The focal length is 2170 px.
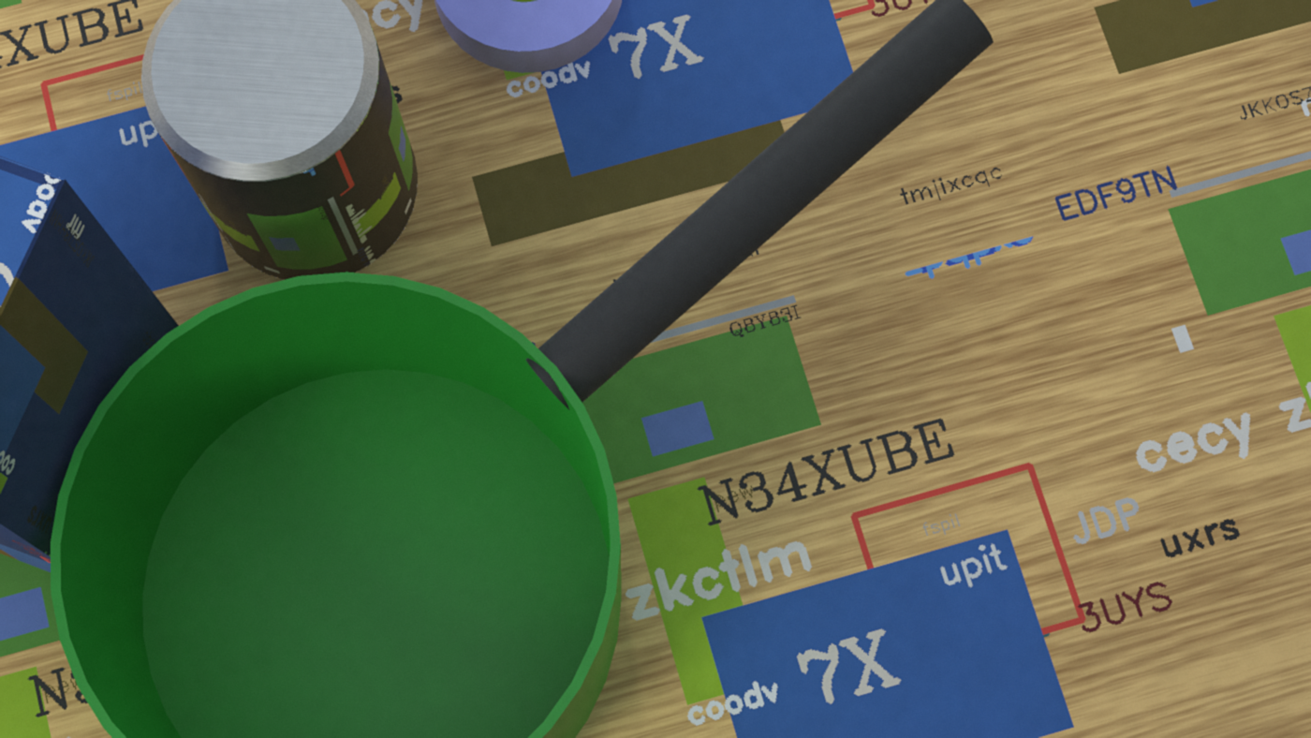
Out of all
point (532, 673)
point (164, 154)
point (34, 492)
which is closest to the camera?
point (34, 492)

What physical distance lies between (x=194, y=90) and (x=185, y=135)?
1.5 cm

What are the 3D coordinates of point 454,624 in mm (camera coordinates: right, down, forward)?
(-68, 86, 731)

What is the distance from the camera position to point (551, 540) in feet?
2.42

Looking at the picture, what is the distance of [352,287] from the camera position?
0.67 meters

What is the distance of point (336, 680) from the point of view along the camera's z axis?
72.7 cm

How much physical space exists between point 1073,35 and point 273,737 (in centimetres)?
37.7

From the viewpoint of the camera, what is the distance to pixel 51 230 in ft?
1.94

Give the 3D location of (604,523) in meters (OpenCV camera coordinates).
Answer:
(-0.017, 0.050, 0.709)

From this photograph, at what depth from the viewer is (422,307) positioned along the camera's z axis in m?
0.68

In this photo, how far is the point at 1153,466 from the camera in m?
0.75

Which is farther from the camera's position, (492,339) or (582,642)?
(582,642)

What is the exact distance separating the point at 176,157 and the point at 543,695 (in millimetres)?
213

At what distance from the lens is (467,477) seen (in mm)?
745

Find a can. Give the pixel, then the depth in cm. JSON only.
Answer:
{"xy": [284, 129], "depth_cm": 66.7}

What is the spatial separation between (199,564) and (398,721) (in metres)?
0.09

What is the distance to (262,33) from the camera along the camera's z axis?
0.68 metres

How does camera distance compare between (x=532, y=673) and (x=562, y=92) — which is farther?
(x=562, y=92)
